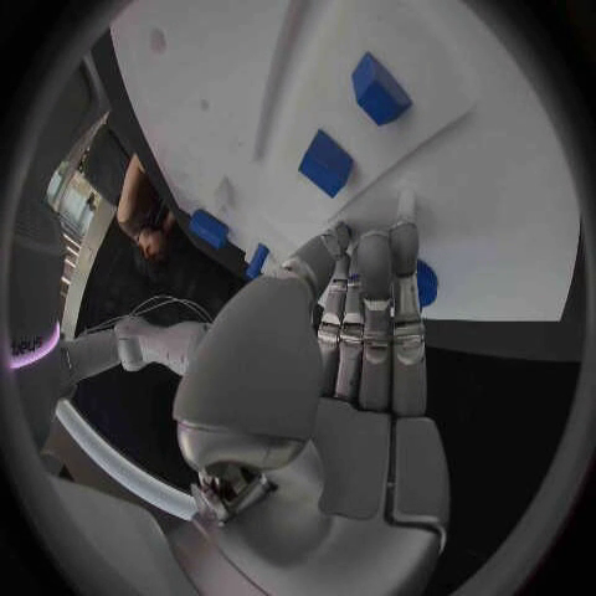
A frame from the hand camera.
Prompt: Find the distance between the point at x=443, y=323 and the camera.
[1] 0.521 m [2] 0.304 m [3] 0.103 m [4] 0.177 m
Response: [4]

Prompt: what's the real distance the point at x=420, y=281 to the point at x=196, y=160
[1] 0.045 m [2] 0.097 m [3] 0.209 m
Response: [3]

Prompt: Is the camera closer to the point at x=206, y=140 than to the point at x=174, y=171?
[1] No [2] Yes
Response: [2]

